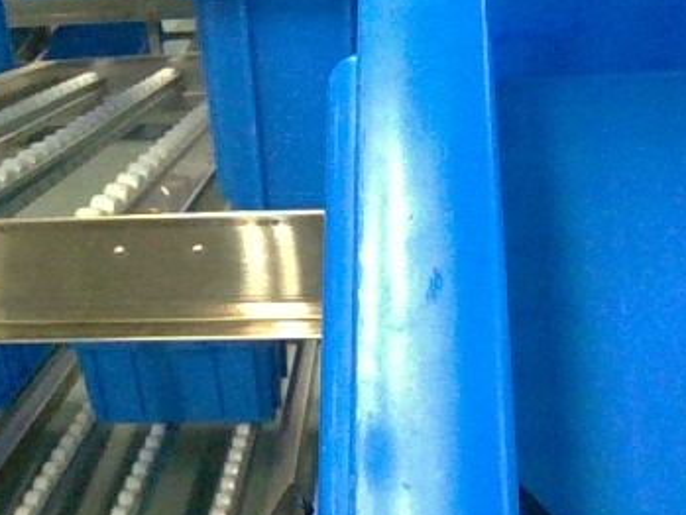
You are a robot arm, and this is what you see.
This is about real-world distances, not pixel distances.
| straight-line distance point <203, 374> to point <502, 384> | 1.27 m. |
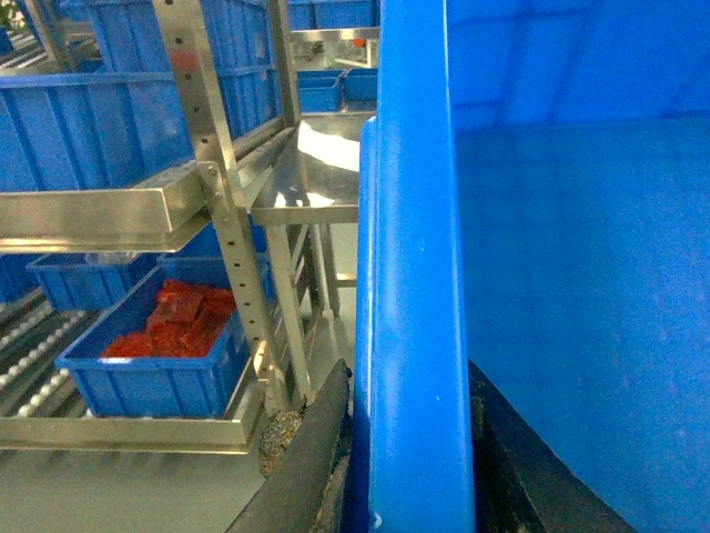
| straight-line distance point <564, 279> to point <432, 137> | 0.18 m. |
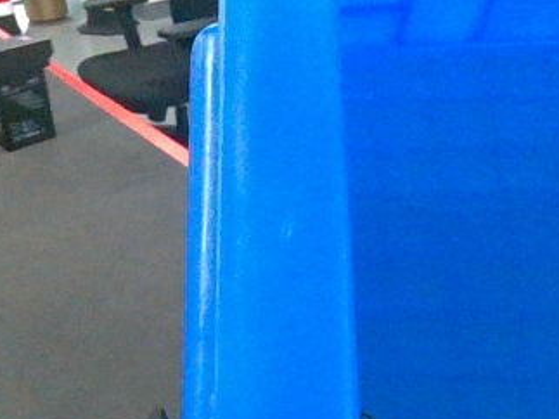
| straight-line distance point <440, 267> to point <61, 167> | 0.73 m. |
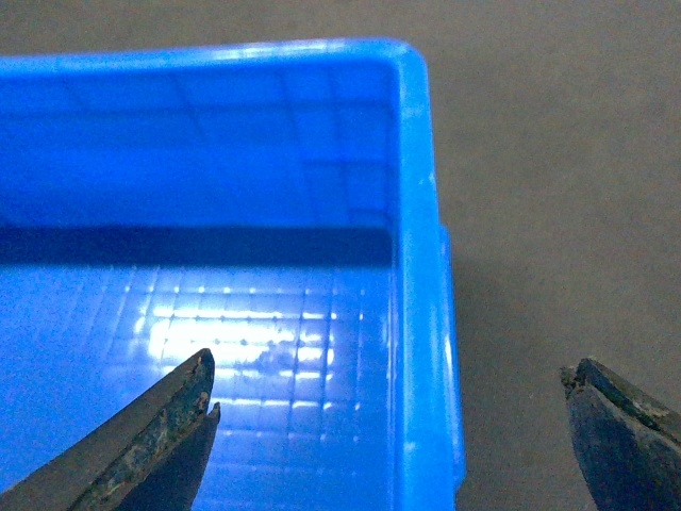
| straight-line distance point <51, 269> to point <278, 361> | 0.23 m. |
